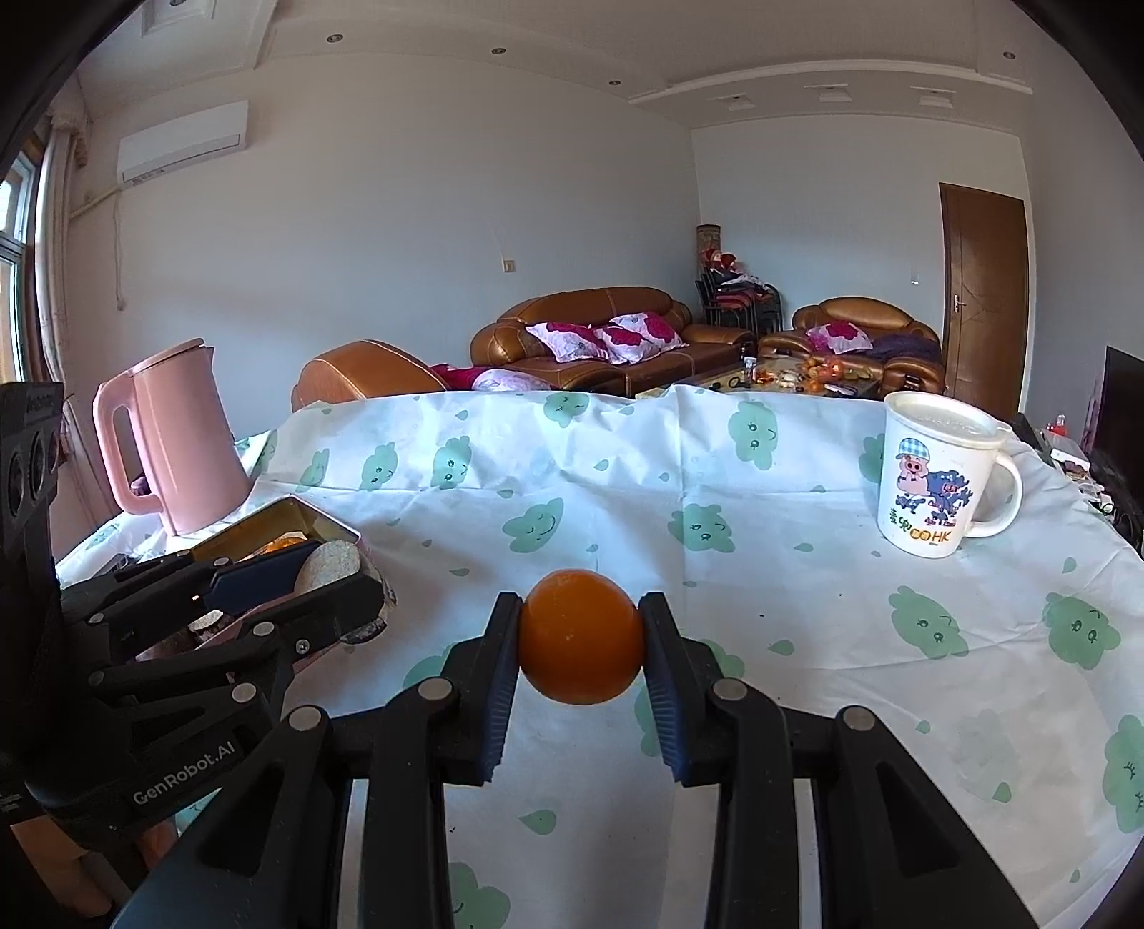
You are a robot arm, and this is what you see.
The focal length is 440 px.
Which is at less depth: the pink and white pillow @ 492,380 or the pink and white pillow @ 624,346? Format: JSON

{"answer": "pink and white pillow @ 492,380"}

